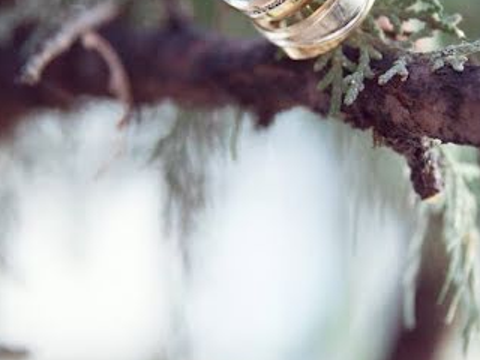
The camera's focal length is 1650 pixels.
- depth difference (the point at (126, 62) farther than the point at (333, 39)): 3 inches.
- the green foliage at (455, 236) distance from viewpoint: 11 inches.
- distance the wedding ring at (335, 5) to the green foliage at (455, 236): 2 inches.
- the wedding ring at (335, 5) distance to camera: 10 inches.
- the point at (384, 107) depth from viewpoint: 10 inches.
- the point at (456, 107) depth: 10 inches.
